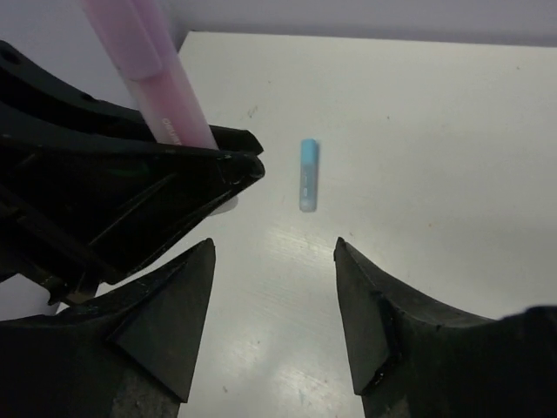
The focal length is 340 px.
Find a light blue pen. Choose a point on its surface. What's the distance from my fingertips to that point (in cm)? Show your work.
Where the fingertips would meet: pixel (273, 249), depth ≈ 14.9 cm
Light blue pen: pixel (310, 147), depth ≈ 54.5 cm
Forward = object depth − fingertip depth = 54.5 − 14.9 = 39.6 cm
Right of the fingertips ≈ 4.4 cm
Down from the fingertips ≈ -11.3 cm
Total distance = √(forward² + right² + down²) = √(39.6² + 4.4² + (-11.3)²) = 41.4 cm
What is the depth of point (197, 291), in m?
0.12
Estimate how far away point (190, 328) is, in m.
0.12
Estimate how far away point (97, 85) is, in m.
0.64
